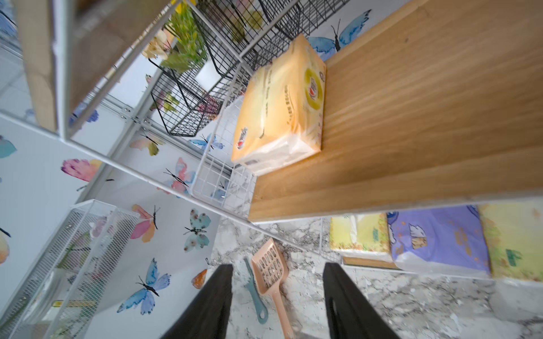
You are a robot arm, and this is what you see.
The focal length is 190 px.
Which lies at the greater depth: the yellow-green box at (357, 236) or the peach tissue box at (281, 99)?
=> the yellow-green box
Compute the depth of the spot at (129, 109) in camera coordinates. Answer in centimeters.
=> 62.5 centimeters
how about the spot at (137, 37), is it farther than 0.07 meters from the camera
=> yep
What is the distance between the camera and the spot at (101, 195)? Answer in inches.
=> 21.9 inches
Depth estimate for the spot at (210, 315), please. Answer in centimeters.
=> 6.6 centimeters
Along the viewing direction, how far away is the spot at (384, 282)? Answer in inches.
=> 12.1 inches
